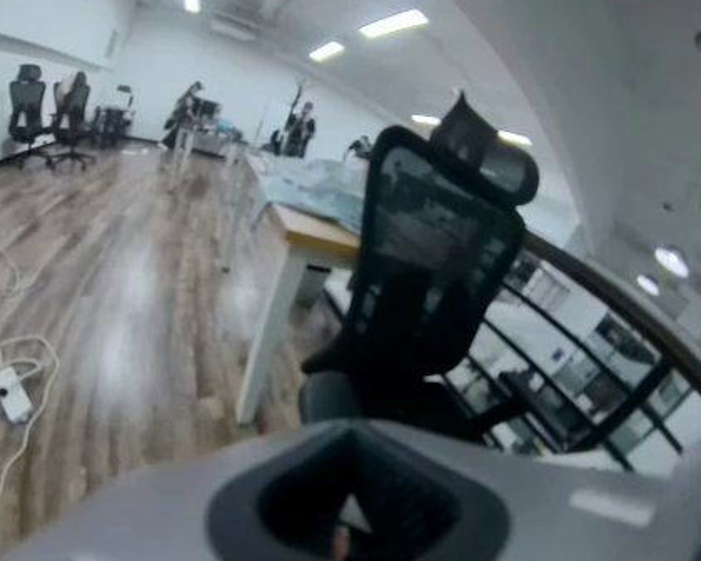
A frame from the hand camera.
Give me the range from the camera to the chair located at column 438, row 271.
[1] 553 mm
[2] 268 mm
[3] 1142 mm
[1] 553 mm
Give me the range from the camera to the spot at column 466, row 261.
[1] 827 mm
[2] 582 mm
[2] 582 mm
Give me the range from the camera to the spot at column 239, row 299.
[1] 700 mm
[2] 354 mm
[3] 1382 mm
[3] 1382 mm
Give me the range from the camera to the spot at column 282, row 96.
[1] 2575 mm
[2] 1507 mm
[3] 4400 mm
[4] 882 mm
[3] 4400 mm
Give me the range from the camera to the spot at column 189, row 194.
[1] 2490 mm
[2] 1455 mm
[1] 2490 mm
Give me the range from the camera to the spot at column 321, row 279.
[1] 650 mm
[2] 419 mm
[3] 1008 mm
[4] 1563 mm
[4] 1563 mm
